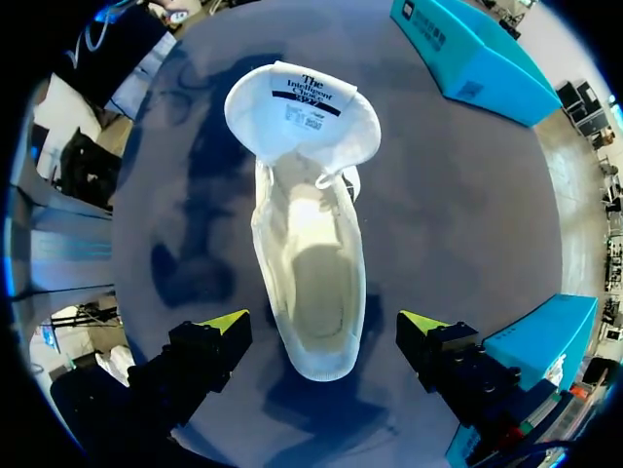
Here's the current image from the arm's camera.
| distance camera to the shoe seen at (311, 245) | 22.3 cm |
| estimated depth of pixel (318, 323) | 22.4 cm |
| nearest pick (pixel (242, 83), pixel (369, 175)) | Pixel (242, 83) |
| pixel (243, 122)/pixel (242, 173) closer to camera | Pixel (243, 122) |
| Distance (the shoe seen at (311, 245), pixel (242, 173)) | 12.9 cm |
